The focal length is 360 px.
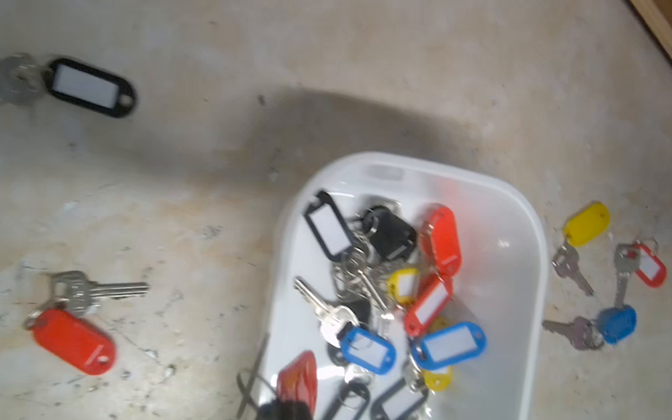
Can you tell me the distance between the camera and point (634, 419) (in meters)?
0.362

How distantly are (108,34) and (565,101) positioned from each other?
33.9 cm

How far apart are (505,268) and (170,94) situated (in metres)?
0.234

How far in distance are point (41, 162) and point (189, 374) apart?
0.471ft

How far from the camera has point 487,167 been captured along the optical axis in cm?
29.4

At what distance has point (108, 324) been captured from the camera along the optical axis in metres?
0.198

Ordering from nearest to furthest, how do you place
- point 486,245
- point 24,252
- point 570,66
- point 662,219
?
point 24,252, point 486,245, point 570,66, point 662,219

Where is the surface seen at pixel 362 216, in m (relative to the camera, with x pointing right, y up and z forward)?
(0.017, -0.004, 0.253)

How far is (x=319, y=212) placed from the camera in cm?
23.5

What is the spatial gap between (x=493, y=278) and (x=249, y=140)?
183 mm

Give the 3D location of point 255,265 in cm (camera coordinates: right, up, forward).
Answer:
(-5.3, -3.4, 23.0)

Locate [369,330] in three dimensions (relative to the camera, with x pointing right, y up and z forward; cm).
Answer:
(2.1, -7.8, 25.5)

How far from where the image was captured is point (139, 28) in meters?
0.199

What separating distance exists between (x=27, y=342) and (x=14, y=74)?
0.451ft

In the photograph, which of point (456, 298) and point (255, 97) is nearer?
point (255, 97)

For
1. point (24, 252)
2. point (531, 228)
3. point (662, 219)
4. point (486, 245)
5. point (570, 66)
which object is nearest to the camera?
point (24, 252)

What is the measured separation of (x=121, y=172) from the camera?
19.8 cm

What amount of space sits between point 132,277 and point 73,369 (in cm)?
5.8

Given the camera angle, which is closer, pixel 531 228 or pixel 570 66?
pixel 531 228

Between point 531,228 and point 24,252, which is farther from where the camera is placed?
point 531,228

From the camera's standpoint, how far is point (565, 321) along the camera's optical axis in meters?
0.327

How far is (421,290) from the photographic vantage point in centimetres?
26.7

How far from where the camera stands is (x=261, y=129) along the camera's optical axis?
22.8 cm
